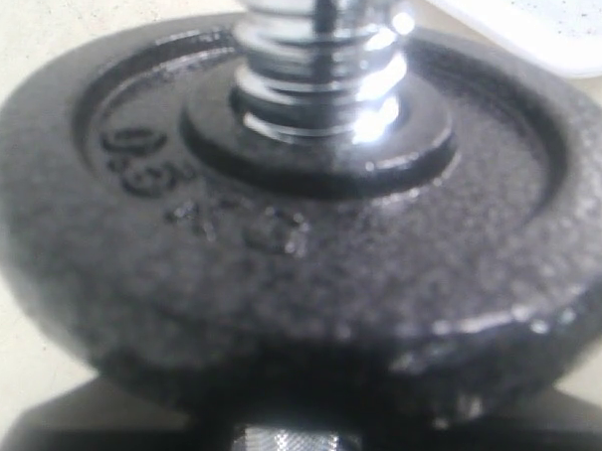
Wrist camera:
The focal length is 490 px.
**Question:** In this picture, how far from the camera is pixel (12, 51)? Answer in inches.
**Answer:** about 11.6in

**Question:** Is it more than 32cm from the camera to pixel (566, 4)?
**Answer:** no

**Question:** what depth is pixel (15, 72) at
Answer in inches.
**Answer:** about 11.5in

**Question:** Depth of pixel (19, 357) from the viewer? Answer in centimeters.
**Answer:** about 27.3cm

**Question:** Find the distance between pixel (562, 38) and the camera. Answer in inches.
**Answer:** about 9.4in

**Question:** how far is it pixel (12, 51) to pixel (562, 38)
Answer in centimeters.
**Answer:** about 31.0cm

